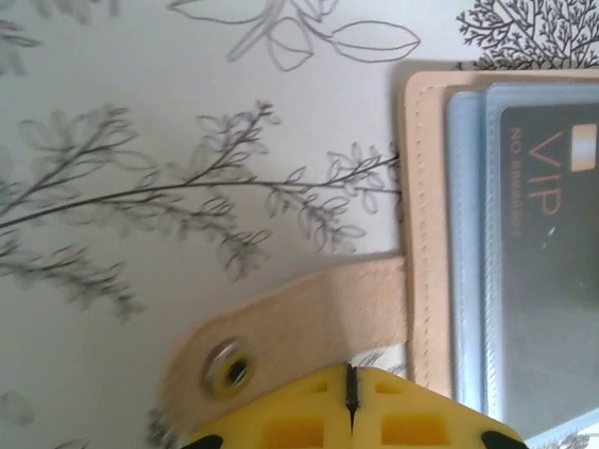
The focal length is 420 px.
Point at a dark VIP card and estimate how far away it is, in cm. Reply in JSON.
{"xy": [571, 158], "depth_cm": 10.2}
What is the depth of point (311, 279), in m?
0.09
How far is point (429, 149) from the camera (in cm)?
9.4
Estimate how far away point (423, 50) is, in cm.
9.1
